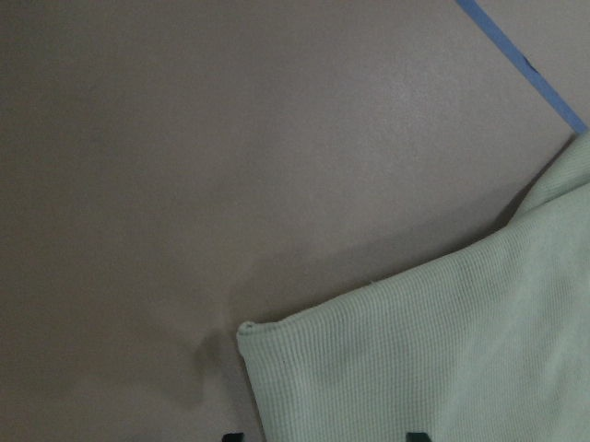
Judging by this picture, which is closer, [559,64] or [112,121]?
[112,121]

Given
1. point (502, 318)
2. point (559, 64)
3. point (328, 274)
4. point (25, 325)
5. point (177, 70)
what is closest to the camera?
point (25, 325)

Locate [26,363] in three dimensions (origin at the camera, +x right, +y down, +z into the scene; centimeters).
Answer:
(-9.5, 5.0, 15.1)

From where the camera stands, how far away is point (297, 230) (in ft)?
0.63

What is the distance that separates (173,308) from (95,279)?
31mm

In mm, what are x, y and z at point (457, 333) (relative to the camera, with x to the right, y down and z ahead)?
(80, 54, 211)

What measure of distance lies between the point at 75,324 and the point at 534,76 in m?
0.27

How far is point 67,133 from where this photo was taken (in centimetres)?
15.7

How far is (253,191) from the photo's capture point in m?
0.18

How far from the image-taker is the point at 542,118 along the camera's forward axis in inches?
10.08

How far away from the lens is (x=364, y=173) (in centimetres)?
20.7

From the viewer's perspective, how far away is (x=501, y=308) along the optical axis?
226 millimetres

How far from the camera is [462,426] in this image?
0.23 metres

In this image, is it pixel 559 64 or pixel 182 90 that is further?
pixel 559 64

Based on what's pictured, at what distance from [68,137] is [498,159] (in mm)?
214

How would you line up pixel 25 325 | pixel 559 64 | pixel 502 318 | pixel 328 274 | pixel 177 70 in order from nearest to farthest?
pixel 25 325 < pixel 177 70 < pixel 328 274 < pixel 502 318 < pixel 559 64

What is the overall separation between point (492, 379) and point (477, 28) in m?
0.19

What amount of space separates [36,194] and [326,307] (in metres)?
0.12

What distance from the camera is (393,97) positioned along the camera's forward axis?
21.4 centimetres

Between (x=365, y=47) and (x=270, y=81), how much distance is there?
0.05 meters

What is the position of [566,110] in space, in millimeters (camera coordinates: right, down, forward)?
(167, -70, 264)

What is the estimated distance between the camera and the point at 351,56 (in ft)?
0.67

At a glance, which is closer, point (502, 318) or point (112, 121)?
point (112, 121)
